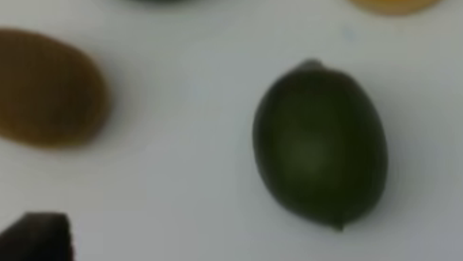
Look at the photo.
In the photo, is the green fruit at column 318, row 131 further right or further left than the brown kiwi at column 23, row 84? right
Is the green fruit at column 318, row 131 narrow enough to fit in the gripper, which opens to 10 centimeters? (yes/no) yes
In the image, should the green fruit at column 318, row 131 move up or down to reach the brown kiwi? up
